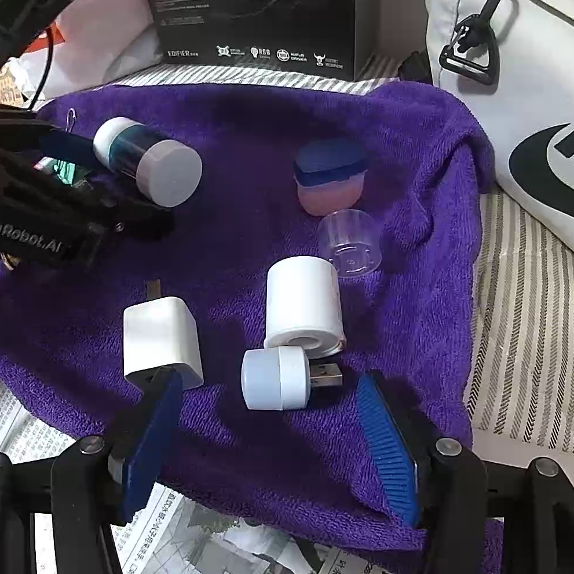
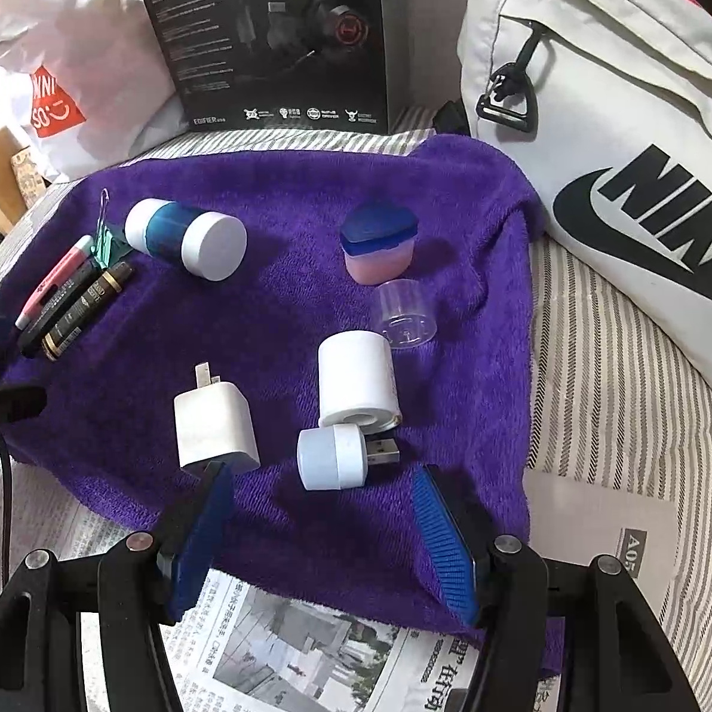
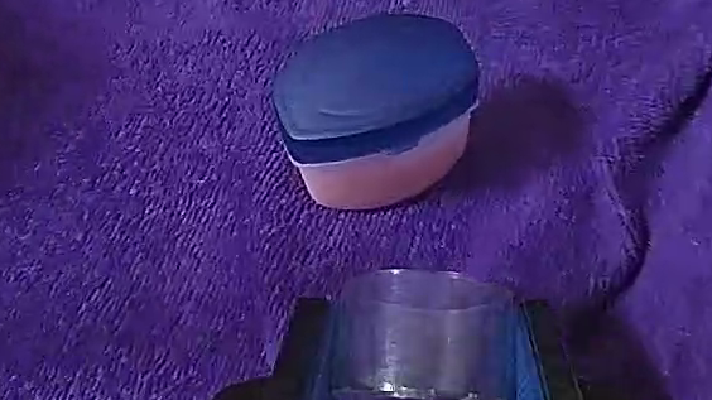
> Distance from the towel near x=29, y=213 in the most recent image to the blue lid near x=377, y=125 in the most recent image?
That's roughly 8.5 cm.
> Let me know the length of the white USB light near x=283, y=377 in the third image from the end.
Roughly 3.5 cm at its longest.
